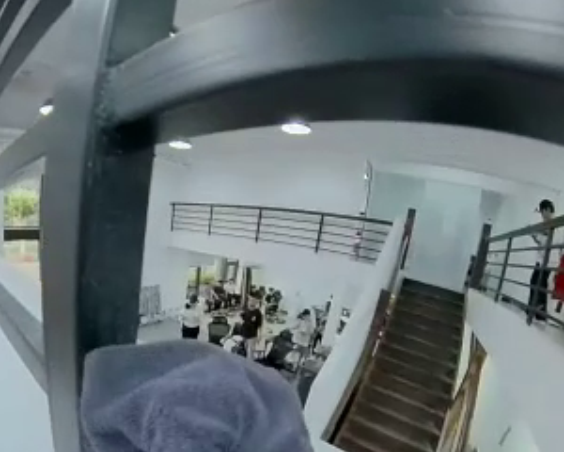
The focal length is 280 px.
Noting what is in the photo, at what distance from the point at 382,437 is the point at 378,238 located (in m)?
4.093

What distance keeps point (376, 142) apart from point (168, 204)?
5.856 meters

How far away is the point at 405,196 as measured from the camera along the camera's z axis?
24.449 feet

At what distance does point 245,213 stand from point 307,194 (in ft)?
5.386

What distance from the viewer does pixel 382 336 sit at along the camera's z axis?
4.519 metres

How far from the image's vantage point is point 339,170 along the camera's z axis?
689.9 centimetres

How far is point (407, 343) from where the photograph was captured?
435.4 centimetres

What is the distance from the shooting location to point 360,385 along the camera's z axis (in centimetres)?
378.1

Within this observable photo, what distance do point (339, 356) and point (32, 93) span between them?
22.639ft

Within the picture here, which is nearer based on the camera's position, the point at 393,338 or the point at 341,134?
the point at 393,338

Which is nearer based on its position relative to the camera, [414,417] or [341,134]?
[414,417]

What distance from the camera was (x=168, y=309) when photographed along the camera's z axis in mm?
8593

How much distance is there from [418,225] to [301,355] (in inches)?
164.48

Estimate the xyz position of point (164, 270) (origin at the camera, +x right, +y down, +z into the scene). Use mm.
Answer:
(-3692, 1298, 8485)

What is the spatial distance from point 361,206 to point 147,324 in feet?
21.607

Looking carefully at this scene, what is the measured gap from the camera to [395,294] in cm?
529.6

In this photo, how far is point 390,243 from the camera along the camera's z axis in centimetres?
422.3

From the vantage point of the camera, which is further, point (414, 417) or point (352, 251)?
point (352, 251)

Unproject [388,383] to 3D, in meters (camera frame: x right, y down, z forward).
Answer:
(1.657, 2.108, 3.770)

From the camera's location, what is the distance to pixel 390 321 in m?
4.779

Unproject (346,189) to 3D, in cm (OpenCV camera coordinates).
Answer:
(144.8, -83.0, 682.6)

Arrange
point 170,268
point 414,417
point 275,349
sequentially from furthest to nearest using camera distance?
1. point 170,268
2. point 275,349
3. point 414,417

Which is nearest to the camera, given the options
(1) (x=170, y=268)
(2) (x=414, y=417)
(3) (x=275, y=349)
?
(2) (x=414, y=417)
